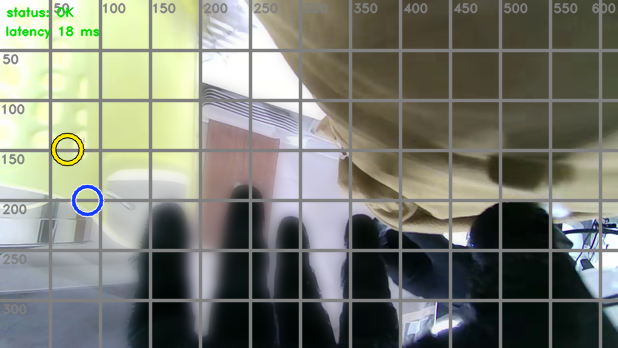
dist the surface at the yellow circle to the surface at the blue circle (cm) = 3
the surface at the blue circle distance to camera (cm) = 16
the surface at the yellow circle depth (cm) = 16
